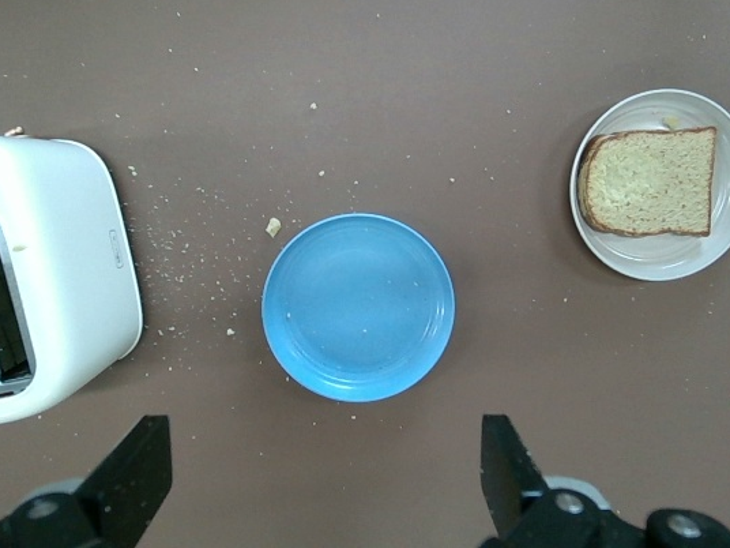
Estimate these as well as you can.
Q: After a 20 cm push forward along its pointing axis, is the end effector still shy of the blue plate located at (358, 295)?
A: yes
Q: After a 9 cm push forward along its pointing axis, is the end effector still shy of the white toaster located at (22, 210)?
A: yes
Q: With respect to the gripper, is the white toaster located on the left or on the right? Tell me briefly.
A: My answer: left.
Q: L/R offset to the blue plate from the tips? Report lengths in cm. Tell me briefly.
A: Roughly 0.7 cm right.
Q: Gripper-frame vertical error to the white toaster? Report lengths in cm. Tell me briefly.
A: The white toaster is 5.4 cm up.
